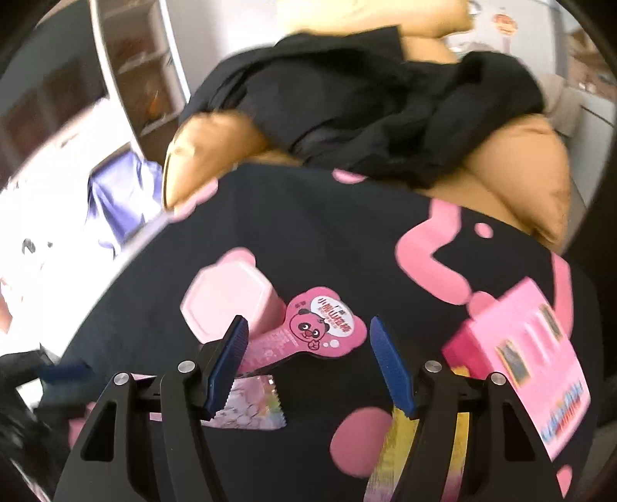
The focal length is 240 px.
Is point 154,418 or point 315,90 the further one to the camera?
point 315,90

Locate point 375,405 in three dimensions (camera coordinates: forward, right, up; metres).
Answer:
(0.120, 0.040, -0.087)

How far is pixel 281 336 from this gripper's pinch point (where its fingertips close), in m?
0.02

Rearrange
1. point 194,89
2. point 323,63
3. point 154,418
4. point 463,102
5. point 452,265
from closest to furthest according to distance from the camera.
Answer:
point 154,418
point 452,265
point 463,102
point 323,63
point 194,89

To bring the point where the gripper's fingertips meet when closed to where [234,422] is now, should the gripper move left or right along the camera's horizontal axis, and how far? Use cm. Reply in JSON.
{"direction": "left", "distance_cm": 4.6}

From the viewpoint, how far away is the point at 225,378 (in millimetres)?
78

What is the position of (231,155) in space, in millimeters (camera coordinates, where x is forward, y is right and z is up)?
(406, -146, 198)

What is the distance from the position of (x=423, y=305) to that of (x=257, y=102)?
0.37m

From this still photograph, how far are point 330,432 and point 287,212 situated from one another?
19.4 cm

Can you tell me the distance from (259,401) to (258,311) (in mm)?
55

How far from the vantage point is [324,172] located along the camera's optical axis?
266 mm

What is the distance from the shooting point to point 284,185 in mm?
265

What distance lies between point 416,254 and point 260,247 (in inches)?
5.34

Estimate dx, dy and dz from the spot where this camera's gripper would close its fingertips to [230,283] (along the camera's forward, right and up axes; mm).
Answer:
(17, -52, 22)

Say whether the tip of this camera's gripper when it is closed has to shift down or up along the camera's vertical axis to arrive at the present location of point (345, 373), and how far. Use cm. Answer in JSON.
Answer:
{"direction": "down", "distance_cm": 3.4}

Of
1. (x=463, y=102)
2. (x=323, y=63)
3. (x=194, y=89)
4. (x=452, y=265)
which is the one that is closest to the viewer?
(x=452, y=265)

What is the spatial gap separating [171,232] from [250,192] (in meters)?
0.10

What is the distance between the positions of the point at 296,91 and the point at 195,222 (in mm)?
243

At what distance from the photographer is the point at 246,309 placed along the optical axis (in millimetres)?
134

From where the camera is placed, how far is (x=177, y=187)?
37.7cm

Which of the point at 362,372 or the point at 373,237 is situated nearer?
the point at 362,372

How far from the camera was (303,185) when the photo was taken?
25.7cm

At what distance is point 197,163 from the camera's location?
0.37 meters

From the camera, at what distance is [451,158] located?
0.894ft

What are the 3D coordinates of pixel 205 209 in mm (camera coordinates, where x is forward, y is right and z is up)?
(257, -121, 59)

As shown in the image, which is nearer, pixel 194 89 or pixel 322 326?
pixel 322 326

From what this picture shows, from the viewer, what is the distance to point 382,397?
0.400 feet
